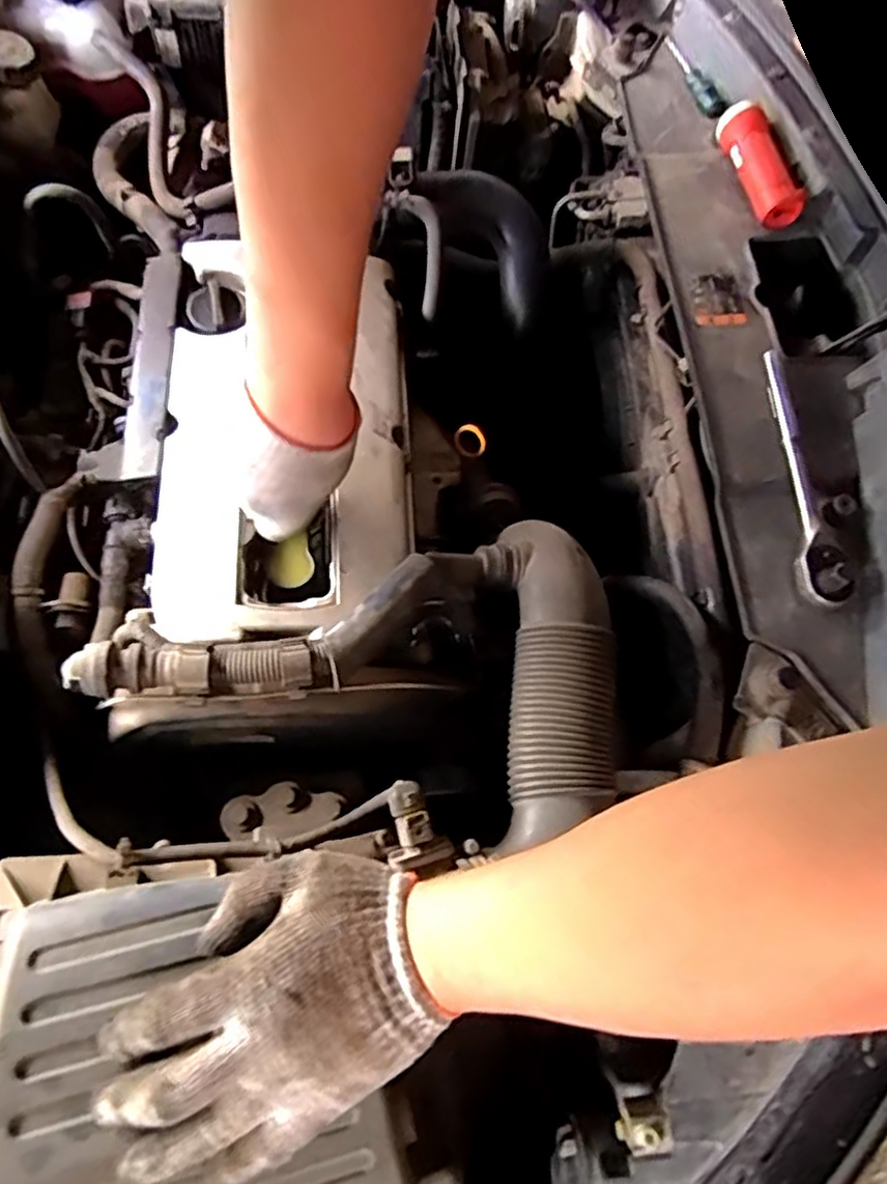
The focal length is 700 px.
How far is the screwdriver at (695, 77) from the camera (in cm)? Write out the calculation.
Edge pixels: (666, 35), (720, 117)
Real span across the line of sight ≈ 10.5 cm
Span in pixels = sqrt((720 - 666)^2 + (117 - 35)^2) = 98 px
Distance from the camera = focal length * real span / span in pixels = 700 * 10.5 / 98 = 75.0 cm
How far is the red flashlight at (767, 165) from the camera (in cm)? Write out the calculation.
Edge pixels: (729, 107), (791, 224)
Real span across the line of sight ≈ 12.8 cm
Span in pixels = sqrt((791 - 729)^2 + (224 - 107)^2) = 132 px
Distance from the camera = focal length * real span / span in pixels = 700 * 12.8 / 132 = 67.9 cm
